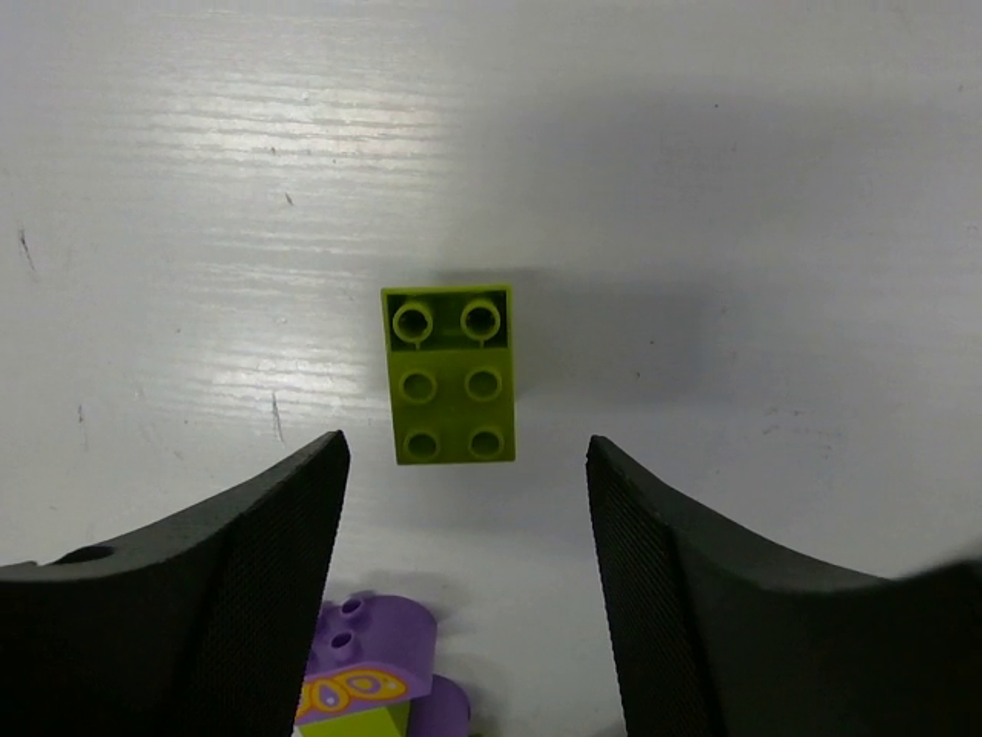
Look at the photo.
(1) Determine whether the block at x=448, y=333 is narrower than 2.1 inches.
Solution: yes
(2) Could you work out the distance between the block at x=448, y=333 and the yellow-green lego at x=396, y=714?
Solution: about 5.4 inches
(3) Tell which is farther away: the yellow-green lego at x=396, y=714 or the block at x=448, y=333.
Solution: the yellow-green lego
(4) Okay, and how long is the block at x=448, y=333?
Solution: about 1.8 inches
